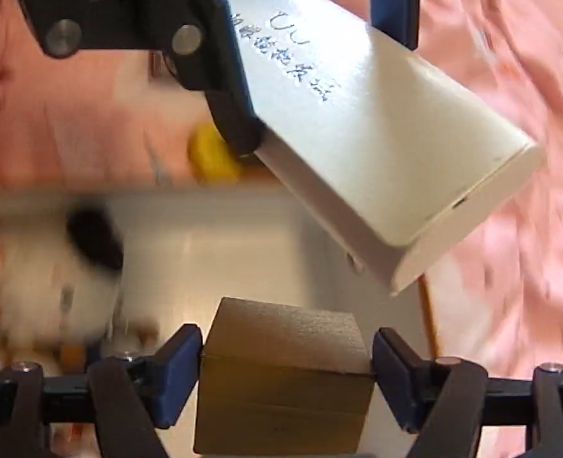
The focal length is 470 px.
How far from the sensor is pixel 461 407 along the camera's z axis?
0.08 meters

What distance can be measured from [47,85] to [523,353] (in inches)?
20.23

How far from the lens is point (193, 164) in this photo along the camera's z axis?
360mm

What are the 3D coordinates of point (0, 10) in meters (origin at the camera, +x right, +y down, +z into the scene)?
(-0.202, -0.155, 0.273)

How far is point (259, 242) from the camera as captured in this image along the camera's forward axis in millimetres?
377

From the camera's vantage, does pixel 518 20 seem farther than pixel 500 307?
Yes

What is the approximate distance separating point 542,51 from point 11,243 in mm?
678

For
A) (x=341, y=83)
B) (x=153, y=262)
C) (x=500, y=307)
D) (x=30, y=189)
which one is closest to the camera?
(x=341, y=83)

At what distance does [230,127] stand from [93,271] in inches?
6.75

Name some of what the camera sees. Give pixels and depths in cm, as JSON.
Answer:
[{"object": "white plush toy", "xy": [56, 279], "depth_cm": 25.8}, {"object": "white storage box", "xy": [228, 241], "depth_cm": 36.8}, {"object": "brown box", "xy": [285, 378], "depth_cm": 12.2}]

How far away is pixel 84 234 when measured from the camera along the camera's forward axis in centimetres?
26.9

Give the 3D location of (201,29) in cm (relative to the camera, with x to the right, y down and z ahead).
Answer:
(-2.1, -5.2, 11.6)

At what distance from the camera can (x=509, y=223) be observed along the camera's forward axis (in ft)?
1.56

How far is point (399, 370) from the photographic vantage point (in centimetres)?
10.5

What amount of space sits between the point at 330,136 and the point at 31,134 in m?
0.28

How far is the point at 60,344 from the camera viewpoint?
266 millimetres

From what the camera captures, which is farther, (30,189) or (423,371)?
(30,189)

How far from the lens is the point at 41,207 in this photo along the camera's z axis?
263 millimetres
